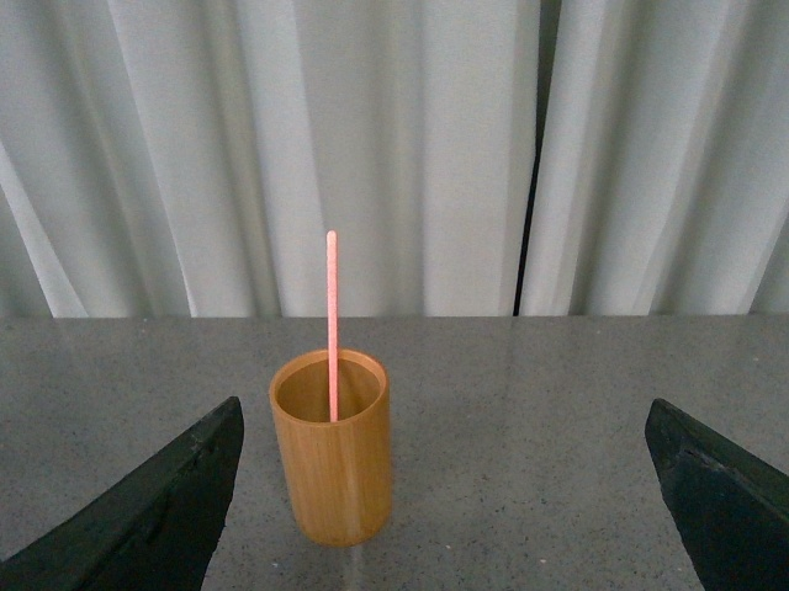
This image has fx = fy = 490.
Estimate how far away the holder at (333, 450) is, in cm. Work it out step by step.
True size ≈ 7.5 cm
Edges: (280, 449), (390, 446)
Apparent size = √((390 − 280)² + (449 − 446)²) = 110 px
Distance from the camera = focal length × true size / apparent size = 490 × 7.5 / 110 = 33.4 cm
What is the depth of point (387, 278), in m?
0.657
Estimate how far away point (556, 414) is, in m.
0.489
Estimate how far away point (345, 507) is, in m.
0.340
